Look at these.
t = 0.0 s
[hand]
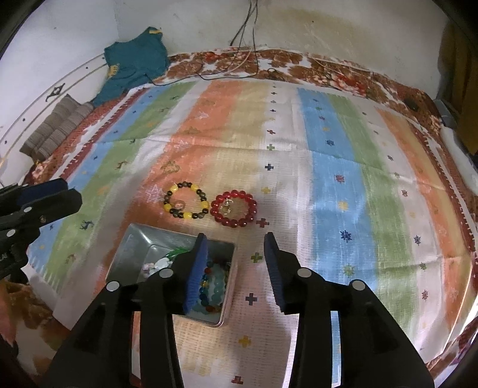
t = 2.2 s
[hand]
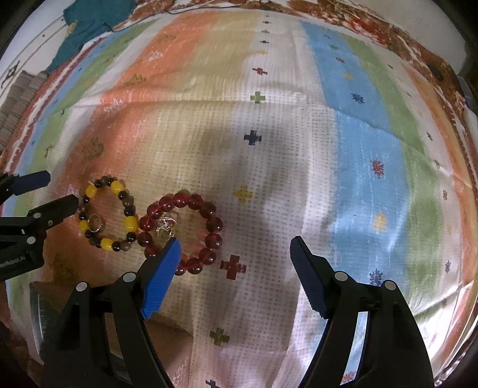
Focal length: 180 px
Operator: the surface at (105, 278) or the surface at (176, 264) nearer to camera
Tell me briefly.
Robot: The surface at (176, 264) is the nearer one.
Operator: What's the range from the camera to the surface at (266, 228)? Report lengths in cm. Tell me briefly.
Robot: Somewhere near 14.0 cm.
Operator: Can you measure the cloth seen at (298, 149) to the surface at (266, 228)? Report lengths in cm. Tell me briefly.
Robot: Estimated: 7.8 cm.
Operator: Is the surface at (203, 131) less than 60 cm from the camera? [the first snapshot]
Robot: yep
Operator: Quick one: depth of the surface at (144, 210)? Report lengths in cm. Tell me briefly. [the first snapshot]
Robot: Maybe 28.4 cm.
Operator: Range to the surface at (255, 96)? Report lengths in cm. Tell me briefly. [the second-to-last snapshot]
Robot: Approximately 50.9 cm.
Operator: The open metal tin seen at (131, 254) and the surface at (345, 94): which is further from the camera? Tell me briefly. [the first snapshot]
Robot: The surface at (345, 94), it's more distant.
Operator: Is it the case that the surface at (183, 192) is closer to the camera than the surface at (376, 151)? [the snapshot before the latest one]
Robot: yep
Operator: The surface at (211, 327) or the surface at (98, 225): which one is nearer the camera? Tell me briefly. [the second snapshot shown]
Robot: The surface at (211, 327), it seems.
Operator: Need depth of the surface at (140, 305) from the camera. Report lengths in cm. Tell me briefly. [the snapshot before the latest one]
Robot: The depth is 6.0 cm.
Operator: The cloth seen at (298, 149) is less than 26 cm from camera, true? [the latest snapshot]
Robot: yep
